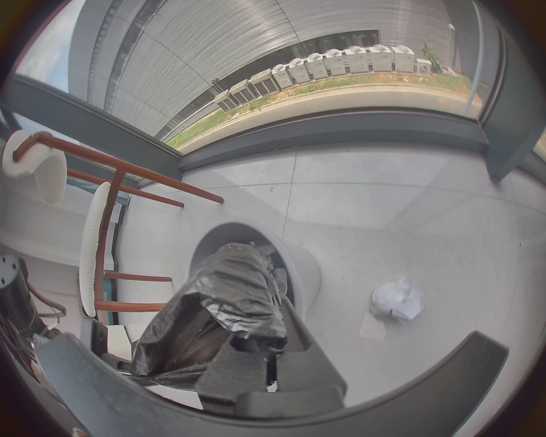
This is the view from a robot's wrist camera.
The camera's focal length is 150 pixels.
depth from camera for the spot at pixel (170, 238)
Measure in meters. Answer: 0.771 meters
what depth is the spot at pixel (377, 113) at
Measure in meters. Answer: 0.312 meters
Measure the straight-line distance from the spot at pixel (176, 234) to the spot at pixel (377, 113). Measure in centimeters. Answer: 103.1 centimeters
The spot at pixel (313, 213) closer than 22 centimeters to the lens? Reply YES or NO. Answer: NO
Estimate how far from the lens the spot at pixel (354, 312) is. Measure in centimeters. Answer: 29.4 centimeters
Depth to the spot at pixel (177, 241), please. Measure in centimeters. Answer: 72.0 centimeters
